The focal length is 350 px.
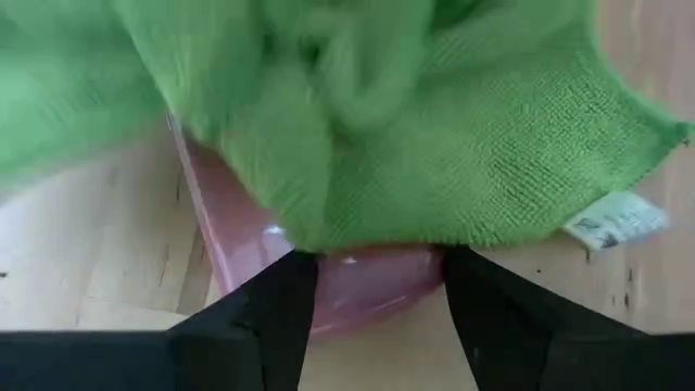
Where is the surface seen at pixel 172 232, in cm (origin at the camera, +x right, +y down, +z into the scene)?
(-6.1, 1.2, 11.9)

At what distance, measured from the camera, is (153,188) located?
0.122m

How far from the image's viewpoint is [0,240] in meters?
0.123

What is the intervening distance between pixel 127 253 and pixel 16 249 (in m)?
0.041

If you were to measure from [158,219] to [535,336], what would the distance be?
0.117 metres

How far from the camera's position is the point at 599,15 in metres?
0.123

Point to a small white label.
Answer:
[616,221]

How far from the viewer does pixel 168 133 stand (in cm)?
12.4

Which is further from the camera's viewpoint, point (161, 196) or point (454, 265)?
point (161, 196)

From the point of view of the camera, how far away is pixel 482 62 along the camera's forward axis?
11.3 centimetres

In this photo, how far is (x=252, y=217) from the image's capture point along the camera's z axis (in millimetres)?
115

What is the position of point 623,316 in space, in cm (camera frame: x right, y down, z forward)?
(8.3, 3.6, 10.6)

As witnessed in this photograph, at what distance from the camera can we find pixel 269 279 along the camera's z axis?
7.8 centimetres

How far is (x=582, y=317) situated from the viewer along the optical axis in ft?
0.204

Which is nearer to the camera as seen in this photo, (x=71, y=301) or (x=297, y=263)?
(x=297, y=263)

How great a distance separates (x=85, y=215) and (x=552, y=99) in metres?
0.164

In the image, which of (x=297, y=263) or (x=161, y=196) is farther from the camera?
(x=161, y=196)

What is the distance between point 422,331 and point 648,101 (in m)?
0.106
